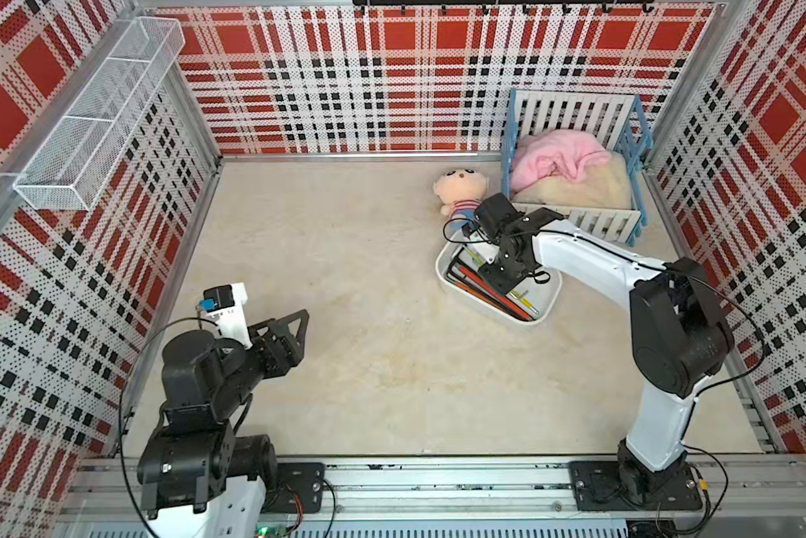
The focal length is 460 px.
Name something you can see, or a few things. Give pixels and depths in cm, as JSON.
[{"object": "plush doll pink head", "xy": [463, 185], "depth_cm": 106.7}, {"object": "aluminium base rail", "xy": [328, 513], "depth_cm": 72.3}, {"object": "pink fleece blanket", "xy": [540, 153], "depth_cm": 100.9}, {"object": "white wire mesh shelf", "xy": [68, 171], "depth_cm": 69.5}, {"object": "cream fluffy blanket", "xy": [539, 158], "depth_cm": 102.1}]
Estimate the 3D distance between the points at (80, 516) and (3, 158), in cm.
56.9
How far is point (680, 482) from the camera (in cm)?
74.7
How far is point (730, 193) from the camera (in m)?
0.97
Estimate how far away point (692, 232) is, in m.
1.10
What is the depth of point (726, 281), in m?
0.98
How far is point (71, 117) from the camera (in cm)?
71.0
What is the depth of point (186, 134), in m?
1.16
